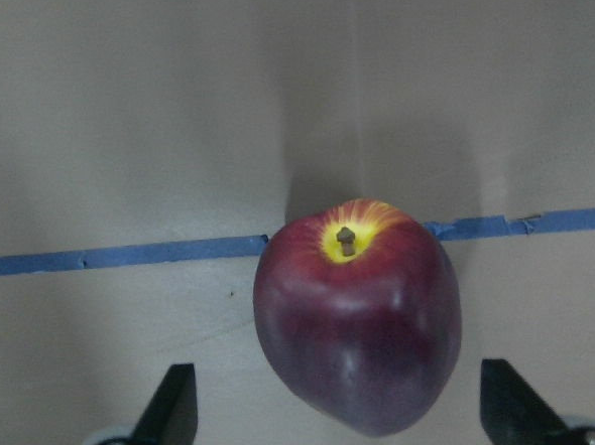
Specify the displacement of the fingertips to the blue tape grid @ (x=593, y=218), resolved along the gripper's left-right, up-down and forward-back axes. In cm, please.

11.1 right, then 4.7 up, then 4.2 forward

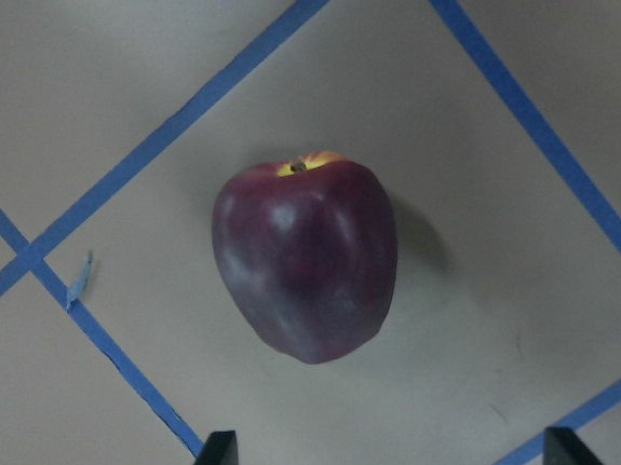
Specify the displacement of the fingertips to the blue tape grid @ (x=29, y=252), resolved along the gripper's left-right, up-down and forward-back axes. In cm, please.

17.6 left, then 5.0 up, then 10.0 forward

